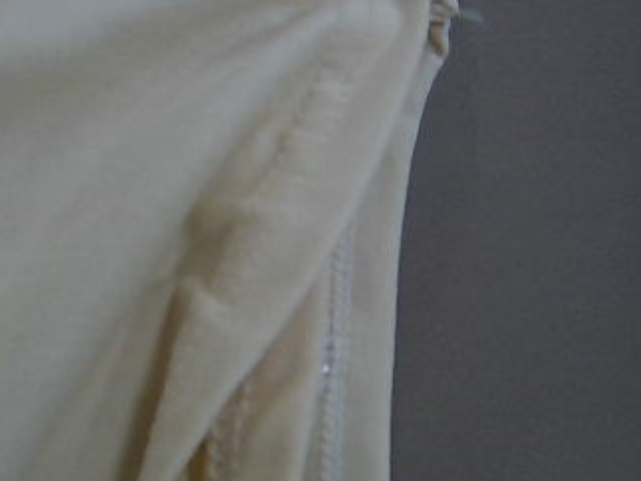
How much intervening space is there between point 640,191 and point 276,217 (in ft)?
0.368

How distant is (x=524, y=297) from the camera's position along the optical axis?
0.218 m

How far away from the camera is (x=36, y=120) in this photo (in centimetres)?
16.1

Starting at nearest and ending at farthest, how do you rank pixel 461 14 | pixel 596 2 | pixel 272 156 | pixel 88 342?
pixel 88 342
pixel 272 156
pixel 461 14
pixel 596 2

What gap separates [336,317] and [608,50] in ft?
0.392

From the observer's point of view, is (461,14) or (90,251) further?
(461,14)

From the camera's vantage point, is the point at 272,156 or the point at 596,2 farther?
the point at 596,2

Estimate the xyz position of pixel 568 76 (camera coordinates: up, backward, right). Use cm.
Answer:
(4.2, -24.0, 6.3)

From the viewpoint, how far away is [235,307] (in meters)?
0.172

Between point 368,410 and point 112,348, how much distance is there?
2.02 inches

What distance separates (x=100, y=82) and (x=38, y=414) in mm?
60

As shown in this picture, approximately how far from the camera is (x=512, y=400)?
0.210 metres

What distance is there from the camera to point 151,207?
0.550 feet

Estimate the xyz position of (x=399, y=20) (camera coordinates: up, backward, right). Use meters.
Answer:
(0.047, -0.201, 0.017)

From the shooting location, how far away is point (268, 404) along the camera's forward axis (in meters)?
0.172

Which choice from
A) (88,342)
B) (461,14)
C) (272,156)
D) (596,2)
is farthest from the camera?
(596,2)

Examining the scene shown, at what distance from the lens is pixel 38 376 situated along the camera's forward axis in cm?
15.4

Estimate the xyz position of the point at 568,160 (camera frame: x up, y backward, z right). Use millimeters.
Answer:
(20, -234, 62)

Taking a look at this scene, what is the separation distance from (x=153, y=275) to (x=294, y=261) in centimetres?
2.8

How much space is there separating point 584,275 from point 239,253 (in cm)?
9.7

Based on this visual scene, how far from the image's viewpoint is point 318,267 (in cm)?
17.9

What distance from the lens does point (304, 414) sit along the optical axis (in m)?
0.173

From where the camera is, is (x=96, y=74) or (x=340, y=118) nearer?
(x=96, y=74)
